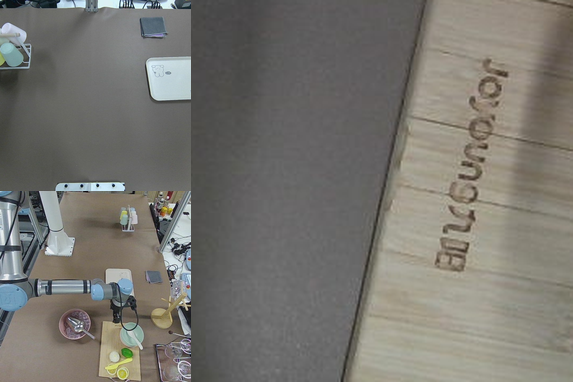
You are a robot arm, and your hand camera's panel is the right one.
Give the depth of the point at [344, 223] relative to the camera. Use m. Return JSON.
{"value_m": 0.264}
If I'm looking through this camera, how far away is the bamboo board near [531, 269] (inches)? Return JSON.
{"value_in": 10.1}
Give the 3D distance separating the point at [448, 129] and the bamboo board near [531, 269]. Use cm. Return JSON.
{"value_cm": 5.5}
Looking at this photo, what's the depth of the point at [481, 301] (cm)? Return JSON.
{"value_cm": 25.8}
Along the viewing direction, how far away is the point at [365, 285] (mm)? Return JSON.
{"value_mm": 259}
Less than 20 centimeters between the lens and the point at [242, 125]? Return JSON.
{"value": false}
